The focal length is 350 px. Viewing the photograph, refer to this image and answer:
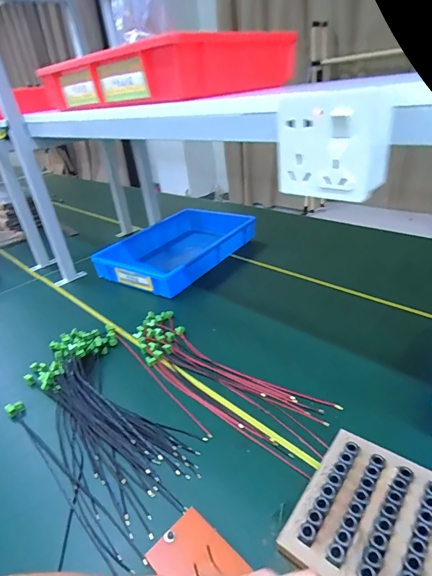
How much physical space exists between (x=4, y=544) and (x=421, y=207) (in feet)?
8.42

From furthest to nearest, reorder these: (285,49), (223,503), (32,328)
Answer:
(32,328)
(285,49)
(223,503)

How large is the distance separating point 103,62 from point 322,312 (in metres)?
0.56

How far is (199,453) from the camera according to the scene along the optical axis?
0.50 m

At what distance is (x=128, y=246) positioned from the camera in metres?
1.04

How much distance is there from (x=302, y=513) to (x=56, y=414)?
0.41 metres

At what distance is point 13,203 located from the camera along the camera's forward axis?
128.0cm

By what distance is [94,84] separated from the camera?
24.07 inches

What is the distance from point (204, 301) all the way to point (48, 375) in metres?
0.36

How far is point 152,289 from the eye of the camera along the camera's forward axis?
860 millimetres

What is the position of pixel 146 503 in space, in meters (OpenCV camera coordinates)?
(-0.088, 0.273, 0.448)

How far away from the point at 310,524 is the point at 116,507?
0.24m

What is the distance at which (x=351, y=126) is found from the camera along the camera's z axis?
0.899 feet

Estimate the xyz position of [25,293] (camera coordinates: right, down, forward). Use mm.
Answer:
(-505, 13, 938)

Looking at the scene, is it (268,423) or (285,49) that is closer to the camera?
(268,423)

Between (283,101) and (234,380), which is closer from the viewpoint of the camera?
(283,101)

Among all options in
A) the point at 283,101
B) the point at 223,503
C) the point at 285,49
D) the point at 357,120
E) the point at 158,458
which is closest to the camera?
the point at 357,120

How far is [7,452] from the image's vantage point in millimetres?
535

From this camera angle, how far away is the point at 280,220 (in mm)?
1072

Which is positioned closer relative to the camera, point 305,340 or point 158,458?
point 158,458

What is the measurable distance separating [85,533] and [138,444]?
12.1cm

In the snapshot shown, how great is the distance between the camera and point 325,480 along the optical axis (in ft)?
1.40

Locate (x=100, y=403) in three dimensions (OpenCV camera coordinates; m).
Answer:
(-0.189, 0.190, 0.583)
